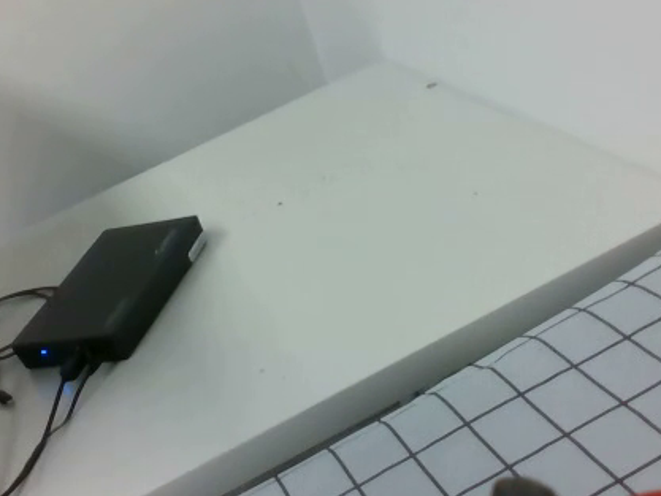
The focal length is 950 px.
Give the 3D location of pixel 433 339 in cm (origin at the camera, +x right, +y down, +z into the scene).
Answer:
(7.5, 6.7, 69.6)

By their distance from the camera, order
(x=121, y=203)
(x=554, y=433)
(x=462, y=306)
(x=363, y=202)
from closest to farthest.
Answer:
(x=554, y=433) → (x=462, y=306) → (x=363, y=202) → (x=121, y=203)

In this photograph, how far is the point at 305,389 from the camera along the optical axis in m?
0.692

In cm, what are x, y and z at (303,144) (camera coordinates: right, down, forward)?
(-3.1, -11.7, 109.2)

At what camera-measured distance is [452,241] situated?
2.640 feet

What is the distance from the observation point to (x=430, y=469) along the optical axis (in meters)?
0.578

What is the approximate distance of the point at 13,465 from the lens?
731 mm

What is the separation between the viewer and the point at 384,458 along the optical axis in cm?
59.9

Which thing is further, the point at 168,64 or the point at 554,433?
the point at 168,64

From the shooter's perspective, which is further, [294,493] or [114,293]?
[114,293]

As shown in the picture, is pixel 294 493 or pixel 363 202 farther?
pixel 363 202

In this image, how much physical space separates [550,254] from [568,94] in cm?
18.8

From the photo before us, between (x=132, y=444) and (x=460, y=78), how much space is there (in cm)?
55.4

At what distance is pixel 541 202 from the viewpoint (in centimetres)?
80.9

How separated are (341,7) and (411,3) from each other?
0.688 ft

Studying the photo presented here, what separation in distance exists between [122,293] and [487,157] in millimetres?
362

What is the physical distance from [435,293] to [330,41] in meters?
0.692

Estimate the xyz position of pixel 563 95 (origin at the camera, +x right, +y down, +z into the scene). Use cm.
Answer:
(20.5, -13.4, 86.9)

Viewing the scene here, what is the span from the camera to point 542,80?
0.888 meters

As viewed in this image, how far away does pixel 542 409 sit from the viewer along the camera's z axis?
59.1 cm

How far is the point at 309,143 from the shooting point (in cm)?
109.1

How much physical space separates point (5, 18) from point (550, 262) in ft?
2.662

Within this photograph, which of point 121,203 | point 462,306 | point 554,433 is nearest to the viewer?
point 554,433
